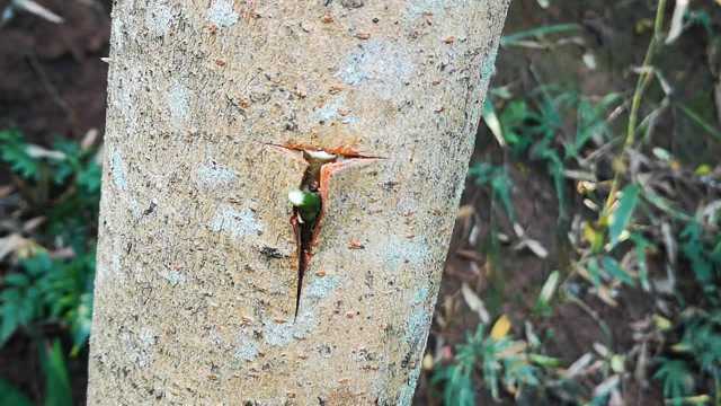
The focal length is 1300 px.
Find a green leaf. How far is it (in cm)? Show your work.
Position in the image: (623, 212)
Edges: (611, 248), (634, 185)
Size in the image = √((634 - 611)² + (248 - 185)²) = 67 px
True size ≈ 3.4 cm
Depth = focal length × true size / size in the image = 1300 × 3.4 / 67 = 66.0 cm
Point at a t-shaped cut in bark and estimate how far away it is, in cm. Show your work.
Position in the image: (309, 204)
Edges: (295, 317), (327, 150)
Size in the image = √((327 - 295)² + (317 - 150)²) = 170 px
True size ≈ 4.9 cm
Depth = focal length × true size / size in the image = 1300 × 4.9 / 170 = 37.5 cm
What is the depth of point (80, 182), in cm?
67.9
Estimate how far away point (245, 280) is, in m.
0.38
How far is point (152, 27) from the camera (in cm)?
37.8
